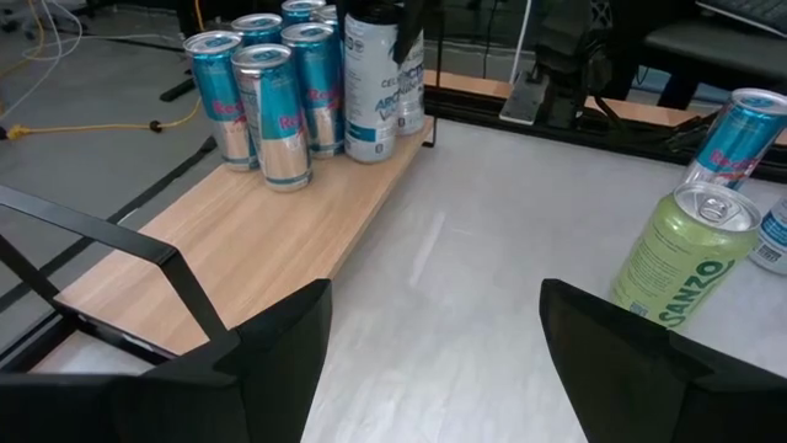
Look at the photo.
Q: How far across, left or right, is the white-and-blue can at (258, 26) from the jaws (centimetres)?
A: left: 15.4
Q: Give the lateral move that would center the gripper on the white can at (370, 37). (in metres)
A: left: 0.034
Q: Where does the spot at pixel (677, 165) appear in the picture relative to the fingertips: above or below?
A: above
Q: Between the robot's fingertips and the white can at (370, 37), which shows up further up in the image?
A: the white can at (370, 37)
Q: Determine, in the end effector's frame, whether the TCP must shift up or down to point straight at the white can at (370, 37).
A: up
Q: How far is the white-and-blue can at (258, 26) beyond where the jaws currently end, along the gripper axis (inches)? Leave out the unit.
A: 13.9
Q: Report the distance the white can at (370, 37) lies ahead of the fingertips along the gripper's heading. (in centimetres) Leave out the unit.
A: 28.6
